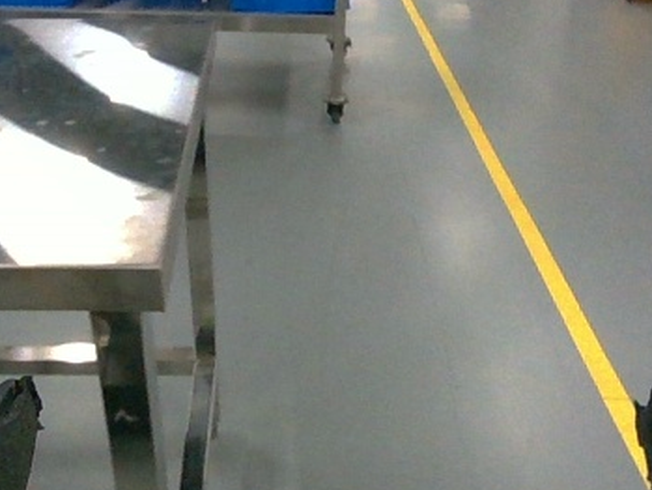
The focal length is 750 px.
Measured from the camera, the surface at 204,429 is 116.4 cm away.
Comparing how far the surface at 180,42 and the surface at 243,477 are from the camera, the nearer is the surface at 180,42.
The segment joining the surface at 161,139 and the surface at 113,165 has a length of 6.7 cm.
Between the surface at 62,64 and the surface at 113,165, the one closer to the camera is the surface at 113,165.
